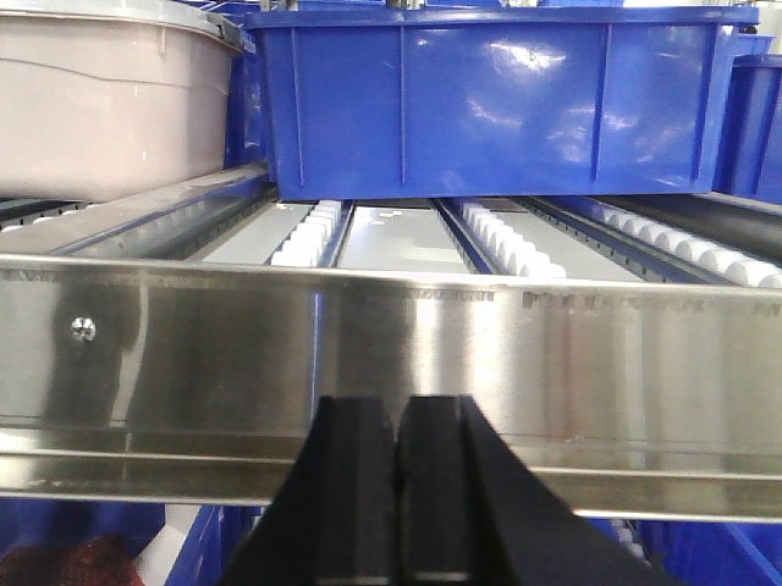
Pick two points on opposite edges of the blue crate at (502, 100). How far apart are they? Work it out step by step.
Real span ≈ 43.4 cm
Edge pixels: (264, 105), (727, 97)
Apparent span = √((727 - 264)² + (105 - 97)²) = 463 px
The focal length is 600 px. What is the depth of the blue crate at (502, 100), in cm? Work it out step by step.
Depth = focal length × real span / apparent span = 600 × 43.4 / 463 = 56.2 cm
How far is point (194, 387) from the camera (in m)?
0.22
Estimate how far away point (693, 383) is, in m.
0.22
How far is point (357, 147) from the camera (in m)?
0.59
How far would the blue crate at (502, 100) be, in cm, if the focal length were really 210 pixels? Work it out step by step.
Depth = focal length × real span / apparent span = 210 × 43.4 / 463 = 19.7 cm
